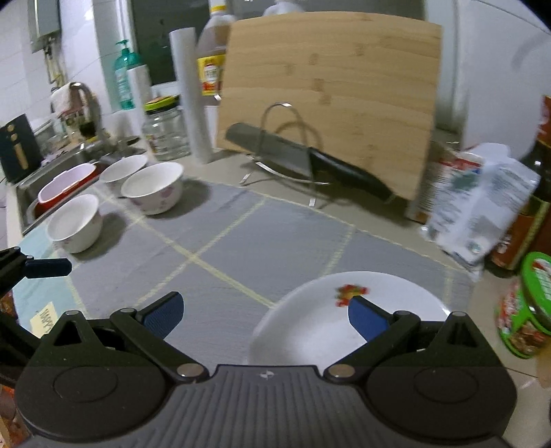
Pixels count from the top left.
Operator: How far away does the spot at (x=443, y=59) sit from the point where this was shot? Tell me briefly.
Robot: The spot at (x=443, y=59) sits 282 millimeters from the camera.
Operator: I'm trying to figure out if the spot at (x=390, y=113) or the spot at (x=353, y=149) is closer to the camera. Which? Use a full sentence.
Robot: The nearer to the camera, of the spot at (x=390, y=113) and the spot at (x=353, y=149), is the spot at (x=390, y=113).
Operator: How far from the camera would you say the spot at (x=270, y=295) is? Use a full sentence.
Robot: Measured from the camera, the spot at (x=270, y=295) is 267 millimeters away.
